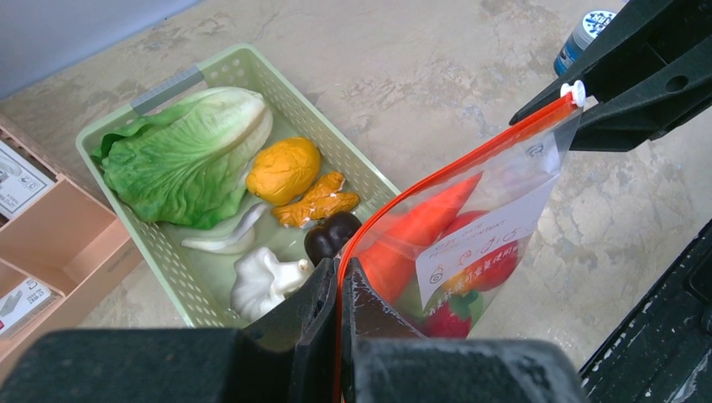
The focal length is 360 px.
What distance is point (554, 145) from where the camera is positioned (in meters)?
0.20

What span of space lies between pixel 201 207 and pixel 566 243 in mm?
400

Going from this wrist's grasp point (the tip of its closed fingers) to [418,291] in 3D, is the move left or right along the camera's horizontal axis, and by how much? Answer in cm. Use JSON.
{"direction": "right", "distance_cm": 3.7}

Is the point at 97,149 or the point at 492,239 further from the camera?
the point at 97,149

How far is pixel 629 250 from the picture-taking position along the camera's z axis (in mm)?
396

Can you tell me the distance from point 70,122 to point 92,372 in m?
0.57

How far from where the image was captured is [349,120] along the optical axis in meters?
0.47

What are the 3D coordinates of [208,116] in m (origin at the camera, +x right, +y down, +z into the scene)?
(-0.153, -0.089, 0.362)

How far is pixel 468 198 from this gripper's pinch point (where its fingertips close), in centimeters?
7.4

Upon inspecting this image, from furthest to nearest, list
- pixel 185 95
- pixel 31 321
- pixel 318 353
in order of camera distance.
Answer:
pixel 185 95
pixel 31 321
pixel 318 353

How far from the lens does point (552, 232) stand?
15.96 inches

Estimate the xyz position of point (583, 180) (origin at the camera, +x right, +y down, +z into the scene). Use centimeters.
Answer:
(26.8, -2.9, 43.2)

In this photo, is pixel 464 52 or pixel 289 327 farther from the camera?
pixel 464 52

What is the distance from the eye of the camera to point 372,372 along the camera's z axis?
0.109 feet

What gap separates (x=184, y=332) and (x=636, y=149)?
1.834 ft

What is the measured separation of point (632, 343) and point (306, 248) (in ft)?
1.10

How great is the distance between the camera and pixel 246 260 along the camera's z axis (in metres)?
0.36

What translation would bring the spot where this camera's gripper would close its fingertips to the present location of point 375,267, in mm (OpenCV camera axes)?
(14, 4, 13)

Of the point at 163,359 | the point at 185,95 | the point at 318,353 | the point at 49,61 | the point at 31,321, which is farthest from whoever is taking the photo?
the point at 49,61

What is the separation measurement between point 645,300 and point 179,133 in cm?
50.3

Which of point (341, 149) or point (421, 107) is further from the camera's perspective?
point (421, 107)

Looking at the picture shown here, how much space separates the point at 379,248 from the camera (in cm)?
16.0

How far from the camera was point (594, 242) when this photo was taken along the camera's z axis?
400mm

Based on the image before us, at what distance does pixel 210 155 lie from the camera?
14.14 inches

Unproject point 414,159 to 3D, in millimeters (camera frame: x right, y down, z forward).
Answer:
(65, -57, 444)

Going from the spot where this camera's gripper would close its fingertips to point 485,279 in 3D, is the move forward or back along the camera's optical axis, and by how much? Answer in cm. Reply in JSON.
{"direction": "forward", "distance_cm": 7.7}

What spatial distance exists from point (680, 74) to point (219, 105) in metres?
0.36
